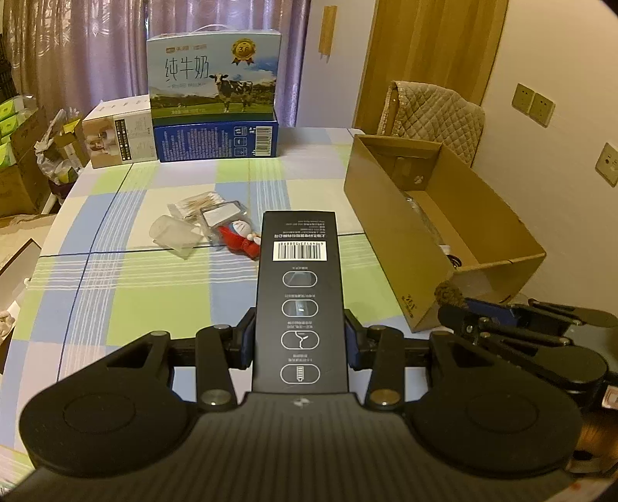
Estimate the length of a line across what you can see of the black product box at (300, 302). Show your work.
True span: about 4.1 cm
Endpoints: (256, 301), (343, 303)
Apparent span = sqrt((343 - 256)^2 + (303 - 301)^2) = 87 px
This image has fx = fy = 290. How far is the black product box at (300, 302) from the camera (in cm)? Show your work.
Distance from the camera = focal length * true span / apparent span = 290 * 4.1 / 87 = 13.7 cm
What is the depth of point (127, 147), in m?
0.557
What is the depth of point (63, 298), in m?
0.328
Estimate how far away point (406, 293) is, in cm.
37.3
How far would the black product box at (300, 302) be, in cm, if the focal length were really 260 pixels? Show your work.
Distance from the camera = focal length * true span / apparent span = 260 * 4.1 / 87 = 12.3 cm
